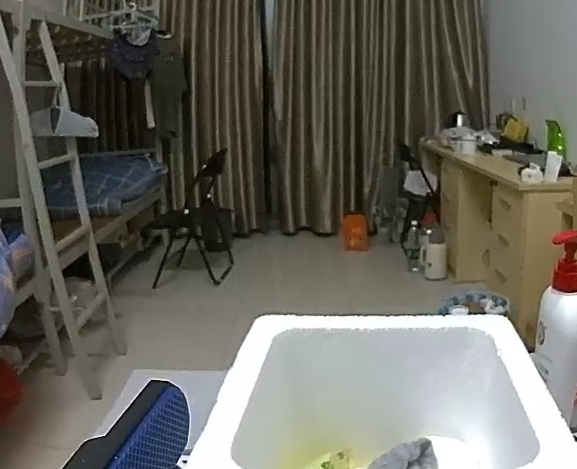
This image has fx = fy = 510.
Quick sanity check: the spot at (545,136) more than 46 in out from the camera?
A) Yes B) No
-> A
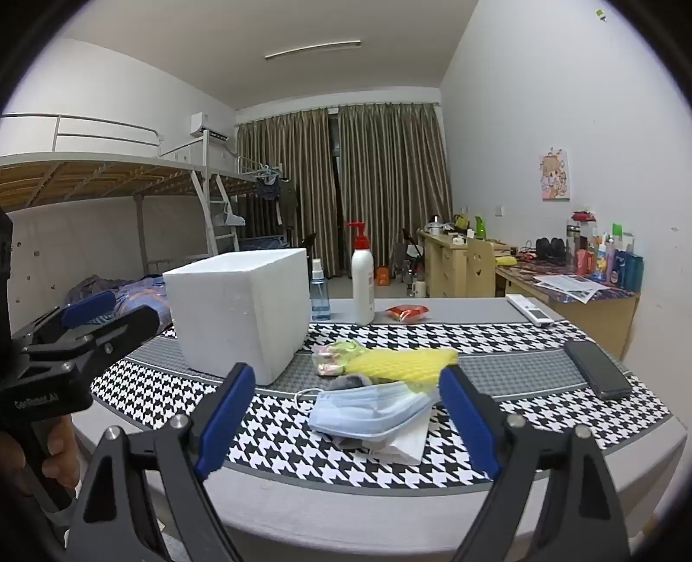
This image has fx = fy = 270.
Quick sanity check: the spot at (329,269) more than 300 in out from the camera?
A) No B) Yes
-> A
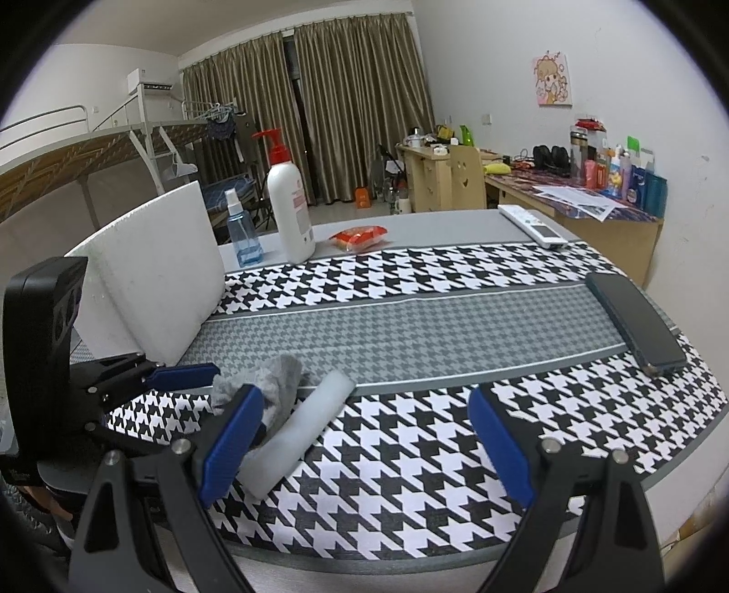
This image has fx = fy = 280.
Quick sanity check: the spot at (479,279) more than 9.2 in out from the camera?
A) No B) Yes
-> B
